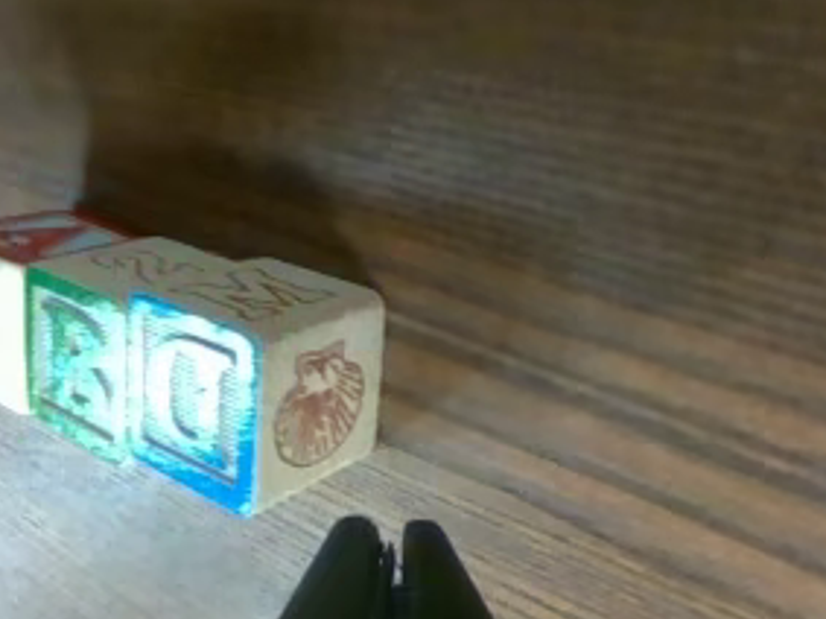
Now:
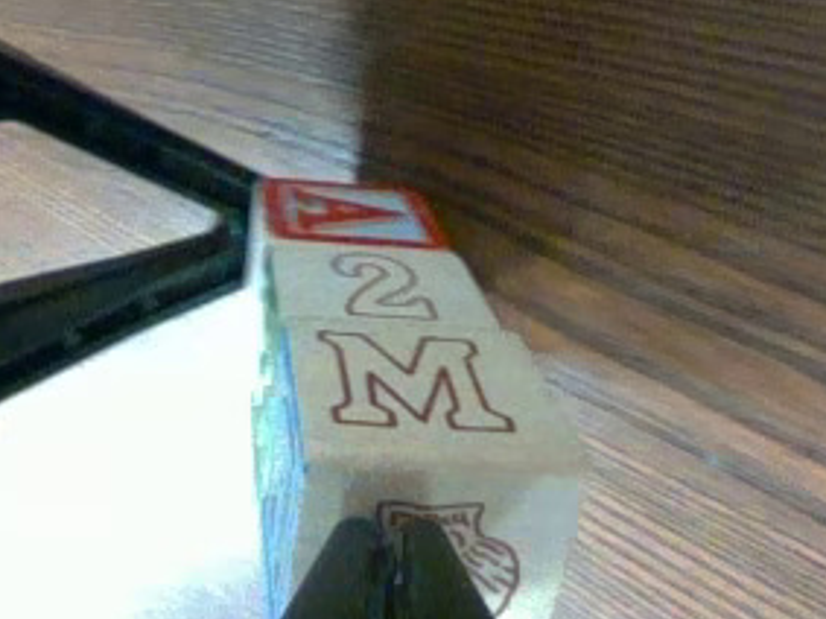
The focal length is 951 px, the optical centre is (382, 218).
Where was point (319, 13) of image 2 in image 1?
out of view
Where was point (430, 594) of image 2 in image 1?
on the gripper
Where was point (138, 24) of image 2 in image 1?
out of view
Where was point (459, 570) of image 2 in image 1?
on the gripper
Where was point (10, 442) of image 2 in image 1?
out of view
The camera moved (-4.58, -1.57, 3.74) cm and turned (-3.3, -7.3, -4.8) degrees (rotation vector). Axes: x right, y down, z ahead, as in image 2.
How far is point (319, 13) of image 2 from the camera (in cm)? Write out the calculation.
In image 1: out of view, so can't triangulate
Depth ≈ 19.2 cm
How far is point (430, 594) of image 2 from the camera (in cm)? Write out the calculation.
In image 1: it moves with the camera, so can't triangulate
Depth ≈ 7.4 cm
